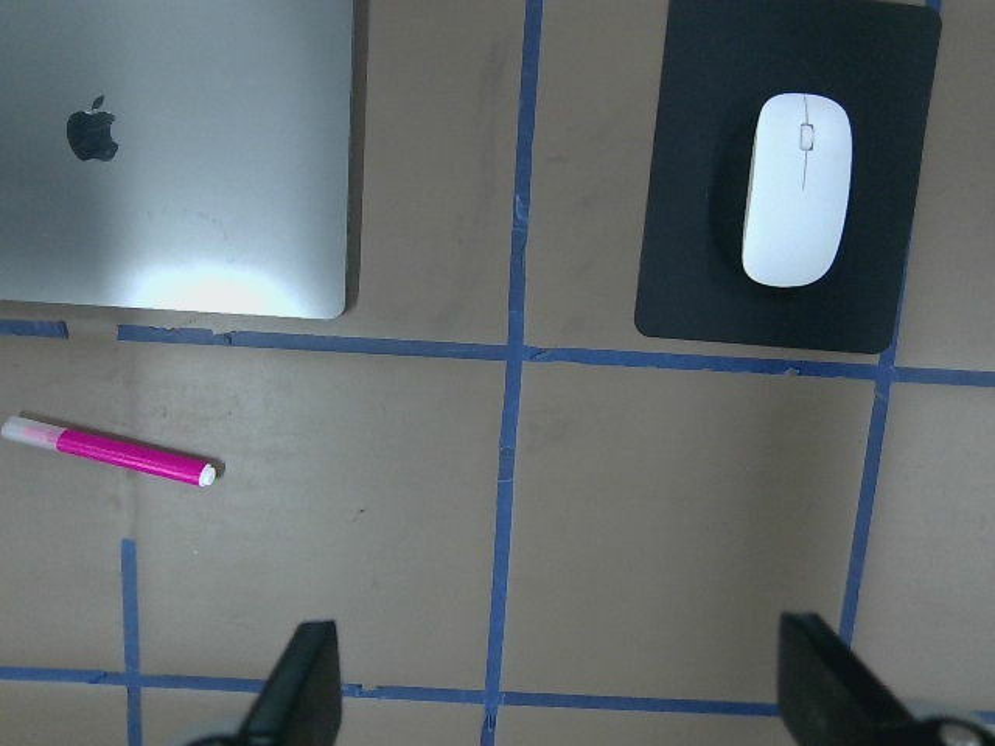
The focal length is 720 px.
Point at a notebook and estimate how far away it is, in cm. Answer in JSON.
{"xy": [170, 156], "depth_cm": 43.1}
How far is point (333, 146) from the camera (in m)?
0.432
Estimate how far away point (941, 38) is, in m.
0.430
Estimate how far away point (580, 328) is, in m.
0.457
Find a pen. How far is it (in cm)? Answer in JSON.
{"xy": [111, 449], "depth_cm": 45.9}
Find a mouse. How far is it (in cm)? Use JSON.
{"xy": [798, 190], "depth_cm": 42.1}
